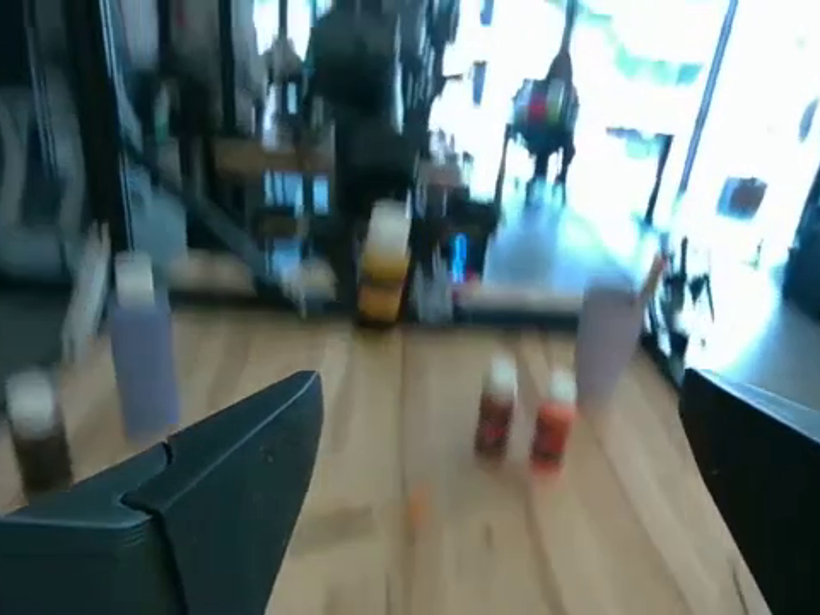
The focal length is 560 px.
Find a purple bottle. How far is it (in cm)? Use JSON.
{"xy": [142, 333], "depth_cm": 47.1}
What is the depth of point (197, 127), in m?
1.805
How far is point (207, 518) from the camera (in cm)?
6.7
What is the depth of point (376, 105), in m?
0.389
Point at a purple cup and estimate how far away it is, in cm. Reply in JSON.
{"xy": [612, 310], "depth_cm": 62.3}
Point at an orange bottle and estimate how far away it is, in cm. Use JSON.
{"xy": [556, 419], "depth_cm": 51.4}
